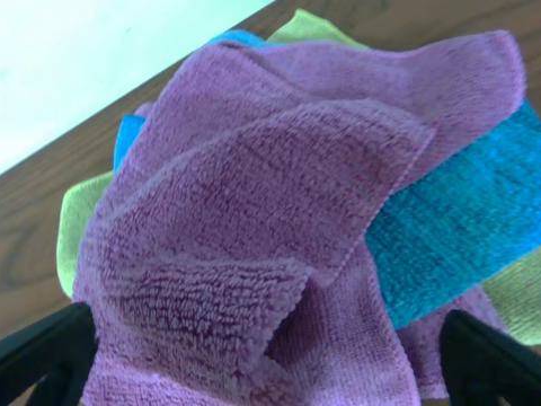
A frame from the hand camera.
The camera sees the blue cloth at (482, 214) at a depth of 136 millimetres.
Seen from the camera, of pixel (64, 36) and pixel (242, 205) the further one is pixel (64, 36).
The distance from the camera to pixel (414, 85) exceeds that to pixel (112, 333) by 38 millimetres.
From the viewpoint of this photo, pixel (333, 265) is 110 millimetres away.
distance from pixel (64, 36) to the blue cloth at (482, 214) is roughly 277 millimetres
